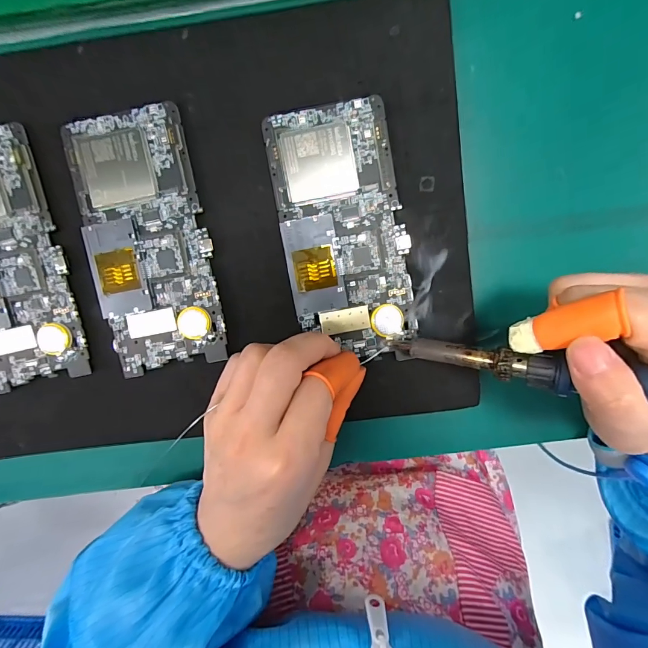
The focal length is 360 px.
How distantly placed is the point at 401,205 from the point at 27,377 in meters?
0.259

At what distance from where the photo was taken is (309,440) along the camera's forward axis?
0.165 m

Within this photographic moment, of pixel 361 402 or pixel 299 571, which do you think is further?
pixel 299 571

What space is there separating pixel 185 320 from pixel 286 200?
95mm

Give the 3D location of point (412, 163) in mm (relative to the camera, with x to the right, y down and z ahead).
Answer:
(53, -96, 219)

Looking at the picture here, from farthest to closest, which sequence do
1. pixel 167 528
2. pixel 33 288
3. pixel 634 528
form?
pixel 634 528 > pixel 33 288 > pixel 167 528

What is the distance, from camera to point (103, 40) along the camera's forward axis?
20.7 centimetres

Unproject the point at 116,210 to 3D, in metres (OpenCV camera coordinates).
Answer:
(-0.125, -0.068, 0.217)

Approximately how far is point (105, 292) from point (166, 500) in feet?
0.429

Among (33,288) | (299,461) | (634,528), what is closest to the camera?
(299,461)

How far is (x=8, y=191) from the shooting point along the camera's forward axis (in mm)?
213

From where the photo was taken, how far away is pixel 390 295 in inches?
8.83

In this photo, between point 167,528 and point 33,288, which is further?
point 33,288

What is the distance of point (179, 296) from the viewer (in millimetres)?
222

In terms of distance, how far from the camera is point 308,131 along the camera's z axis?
0.694 ft

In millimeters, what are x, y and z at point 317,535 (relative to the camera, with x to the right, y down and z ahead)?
(-5, 164, 277)

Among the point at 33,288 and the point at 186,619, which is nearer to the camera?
the point at 186,619

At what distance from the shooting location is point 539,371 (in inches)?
6.80

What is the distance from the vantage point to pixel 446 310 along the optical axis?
0.232m

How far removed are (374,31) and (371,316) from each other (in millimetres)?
163

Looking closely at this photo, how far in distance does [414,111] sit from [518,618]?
0.383 metres

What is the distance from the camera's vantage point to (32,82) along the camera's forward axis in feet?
0.681

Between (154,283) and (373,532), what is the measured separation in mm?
244
